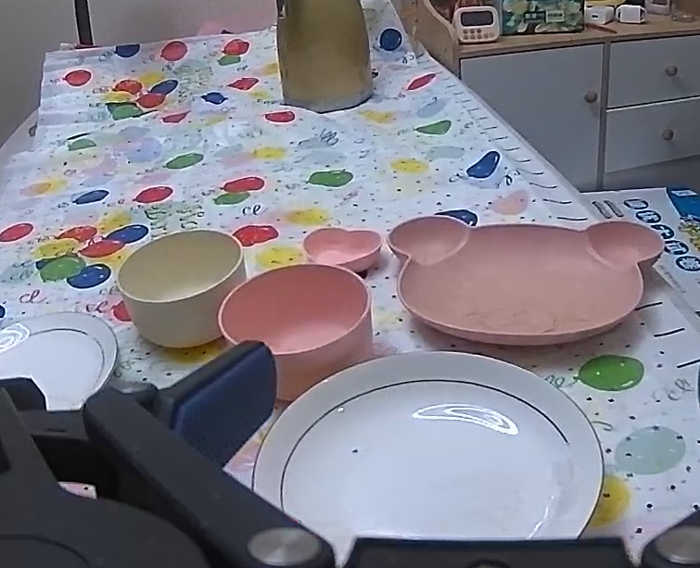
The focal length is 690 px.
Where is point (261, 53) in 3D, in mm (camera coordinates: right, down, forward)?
(-162, -391, 1146)

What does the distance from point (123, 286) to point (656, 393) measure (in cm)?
41.8

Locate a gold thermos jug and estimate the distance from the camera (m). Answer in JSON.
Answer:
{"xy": [319, 18], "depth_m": 0.916}

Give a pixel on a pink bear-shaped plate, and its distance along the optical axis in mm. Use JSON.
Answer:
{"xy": [520, 280], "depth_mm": 572}

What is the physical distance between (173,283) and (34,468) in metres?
0.54

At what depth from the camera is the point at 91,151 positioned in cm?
93.6

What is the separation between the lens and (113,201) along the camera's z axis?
2.632 ft

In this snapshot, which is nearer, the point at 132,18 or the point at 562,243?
the point at 562,243

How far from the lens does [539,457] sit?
0.40m

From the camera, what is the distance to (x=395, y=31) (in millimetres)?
1112

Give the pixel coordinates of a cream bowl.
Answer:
[181,287]

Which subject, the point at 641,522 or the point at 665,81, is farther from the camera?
the point at 665,81

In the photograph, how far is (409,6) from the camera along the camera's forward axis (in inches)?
48.00

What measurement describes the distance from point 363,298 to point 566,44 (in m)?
0.83

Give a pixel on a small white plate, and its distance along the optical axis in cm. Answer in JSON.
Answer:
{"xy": [41, 358], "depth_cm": 55.3}

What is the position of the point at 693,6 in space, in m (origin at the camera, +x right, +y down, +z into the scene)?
(0.689, -0.560, 1.198)

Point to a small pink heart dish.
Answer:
(344, 247)

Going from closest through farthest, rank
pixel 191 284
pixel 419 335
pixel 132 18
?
pixel 419 335, pixel 191 284, pixel 132 18

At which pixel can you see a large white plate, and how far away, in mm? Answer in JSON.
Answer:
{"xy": [427, 450], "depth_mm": 429}

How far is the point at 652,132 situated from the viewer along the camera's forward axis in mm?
1235

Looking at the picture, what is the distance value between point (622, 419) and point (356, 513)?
0.18m

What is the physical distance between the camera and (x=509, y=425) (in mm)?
433

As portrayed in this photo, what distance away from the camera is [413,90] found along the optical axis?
987 millimetres
